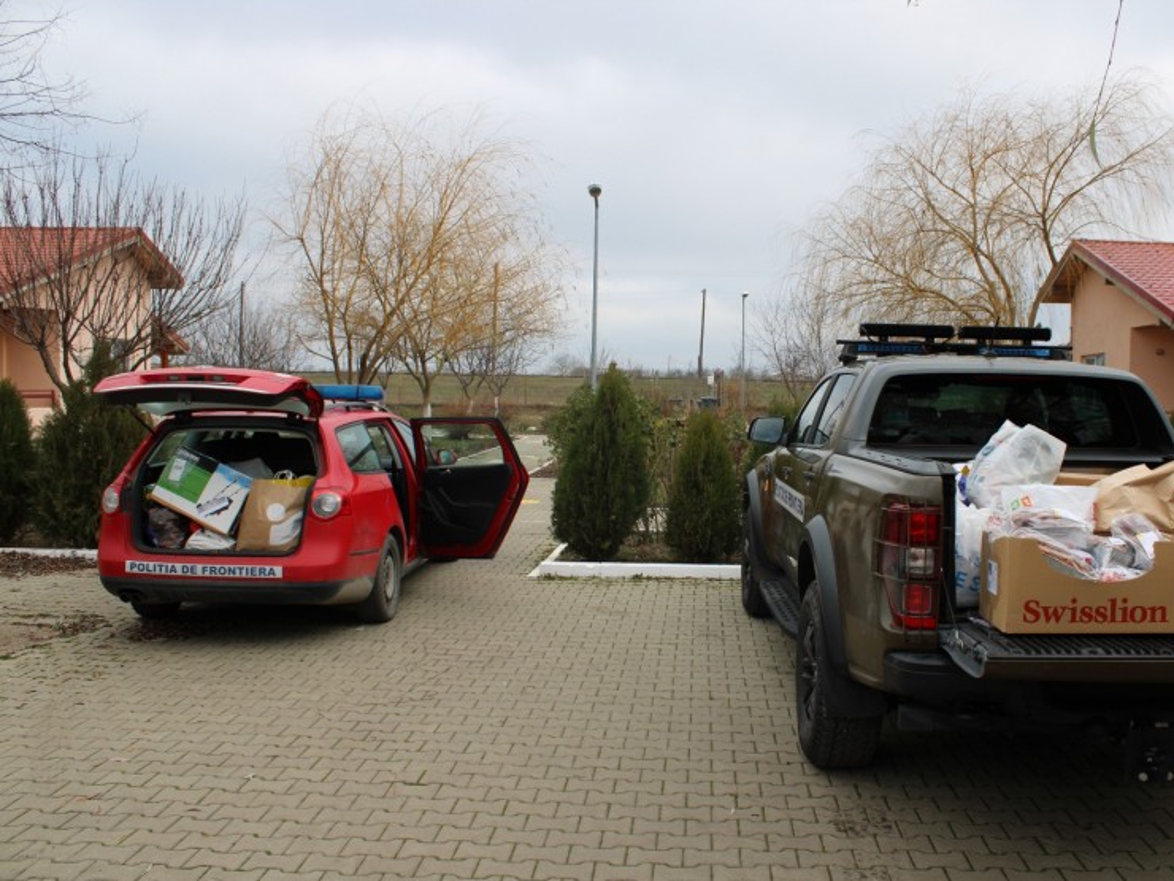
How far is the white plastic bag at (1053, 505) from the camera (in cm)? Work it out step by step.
Edge pixels: (997, 498), (1094, 511)
Physical size ~ 36.5 cm
Size in the image = sqrt((1094 - 997)**2 + (511 - 498)**2) = 98 px
Focal length ~ 990 px
Depth = focal length * physical size / size in the image = 990 * 36.5 / 98 = 368.7 cm
